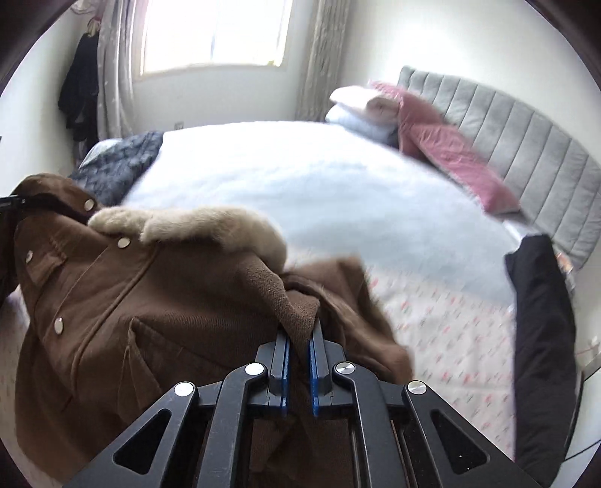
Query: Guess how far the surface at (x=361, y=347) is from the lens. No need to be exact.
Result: approx. 12 cm
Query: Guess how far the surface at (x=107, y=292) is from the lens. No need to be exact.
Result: approx. 14 cm
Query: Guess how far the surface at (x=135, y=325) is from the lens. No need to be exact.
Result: approx. 13 cm
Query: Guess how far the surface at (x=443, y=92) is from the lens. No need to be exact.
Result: approx. 102 cm
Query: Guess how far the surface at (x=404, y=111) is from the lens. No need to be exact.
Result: approx. 97 cm
